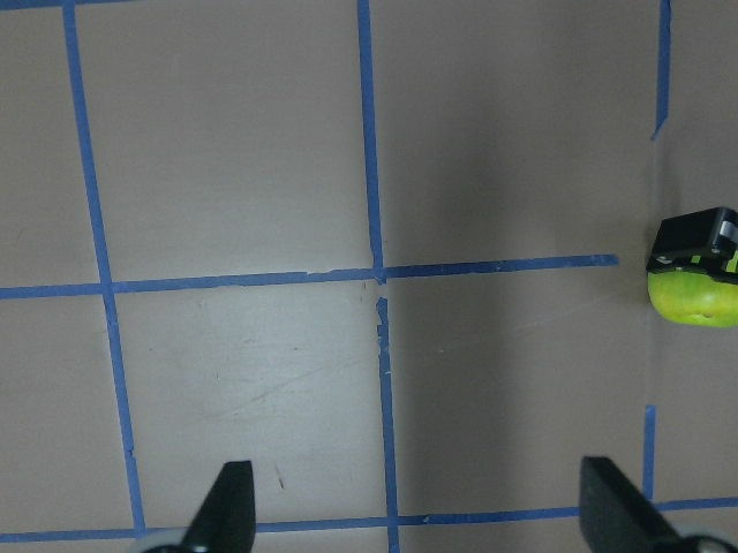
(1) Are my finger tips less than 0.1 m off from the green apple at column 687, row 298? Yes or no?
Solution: No
